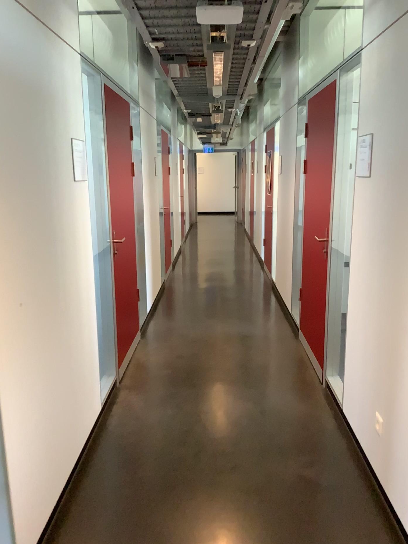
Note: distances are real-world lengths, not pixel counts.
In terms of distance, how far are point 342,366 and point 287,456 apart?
714 millimetres

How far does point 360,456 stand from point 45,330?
178 centimetres

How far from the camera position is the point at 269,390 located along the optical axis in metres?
3.35

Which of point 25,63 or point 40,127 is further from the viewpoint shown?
point 40,127

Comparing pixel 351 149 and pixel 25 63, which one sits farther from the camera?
pixel 351 149

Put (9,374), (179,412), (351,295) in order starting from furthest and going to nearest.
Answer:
(179,412), (351,295), (9,374)

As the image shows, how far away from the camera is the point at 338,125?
10.3ft

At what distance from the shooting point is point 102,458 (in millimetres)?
2573

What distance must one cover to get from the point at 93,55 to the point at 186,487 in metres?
3.52

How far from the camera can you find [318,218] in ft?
12.3

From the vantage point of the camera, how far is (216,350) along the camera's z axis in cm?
411

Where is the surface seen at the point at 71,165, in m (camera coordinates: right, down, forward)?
(-0.67, -0.54, 2.38)

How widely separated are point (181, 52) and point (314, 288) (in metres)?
2.06

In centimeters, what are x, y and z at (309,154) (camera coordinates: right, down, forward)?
(87, -96, 386)

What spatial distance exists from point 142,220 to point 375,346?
113 inches

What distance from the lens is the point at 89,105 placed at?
277cm

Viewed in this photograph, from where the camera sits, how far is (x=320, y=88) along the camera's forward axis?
3.47 meters

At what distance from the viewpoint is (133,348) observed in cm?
411

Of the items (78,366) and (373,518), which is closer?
(373,518)

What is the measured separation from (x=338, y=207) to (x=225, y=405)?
60.4 inches

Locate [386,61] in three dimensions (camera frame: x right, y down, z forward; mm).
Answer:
(799, -919, 2055)

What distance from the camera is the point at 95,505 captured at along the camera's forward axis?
87.8 inches

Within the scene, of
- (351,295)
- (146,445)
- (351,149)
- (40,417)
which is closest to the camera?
(40,417)
